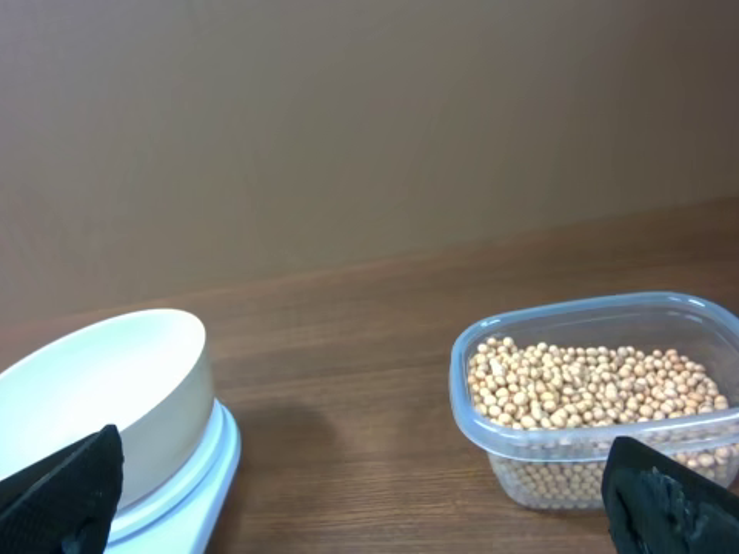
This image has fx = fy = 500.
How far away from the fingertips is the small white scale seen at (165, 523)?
about 267 millimetres
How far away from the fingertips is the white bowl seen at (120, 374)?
about 362 millimetres
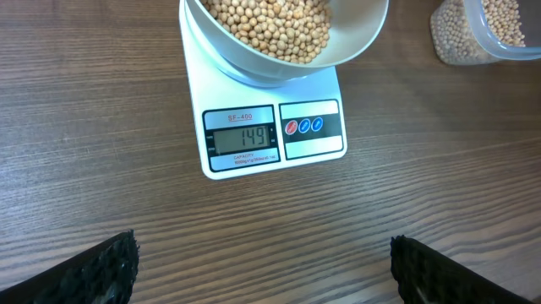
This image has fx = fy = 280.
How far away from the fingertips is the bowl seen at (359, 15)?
about 226 millimetres
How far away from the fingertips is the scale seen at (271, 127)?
about 178 millimetres
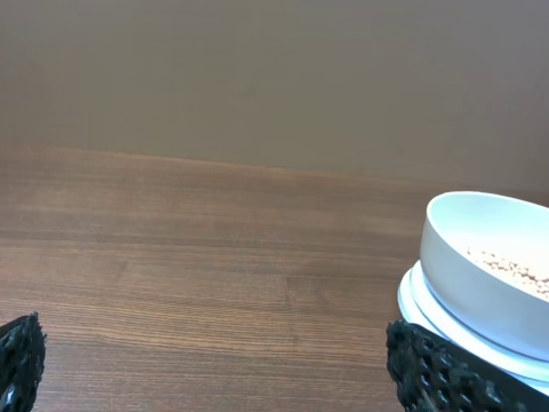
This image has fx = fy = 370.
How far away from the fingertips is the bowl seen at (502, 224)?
about 379 millimetres
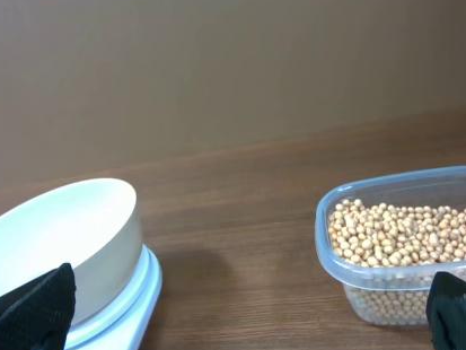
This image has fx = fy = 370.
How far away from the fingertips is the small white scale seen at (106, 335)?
about 267 millimetres
